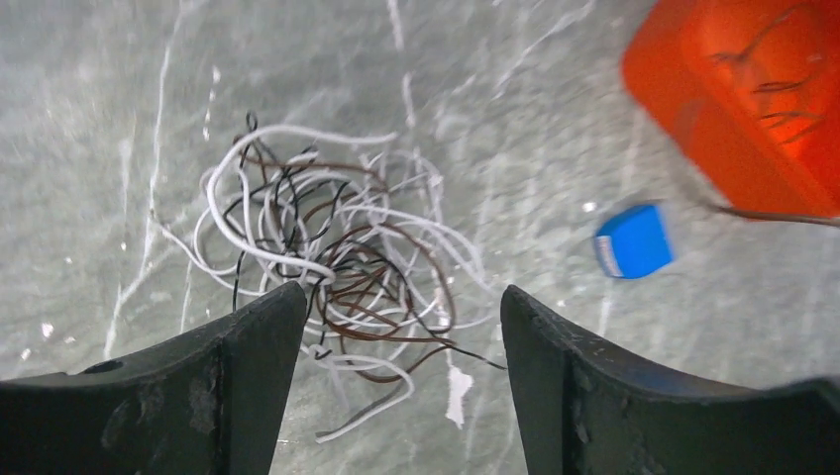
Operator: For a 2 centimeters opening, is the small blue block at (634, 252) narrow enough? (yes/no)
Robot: No.
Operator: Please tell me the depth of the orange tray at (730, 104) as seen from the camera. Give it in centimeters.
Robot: 25.7 centimeters.
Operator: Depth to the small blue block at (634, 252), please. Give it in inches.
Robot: 10.9 inches.
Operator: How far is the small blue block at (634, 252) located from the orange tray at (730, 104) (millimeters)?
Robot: 105 millimeters.
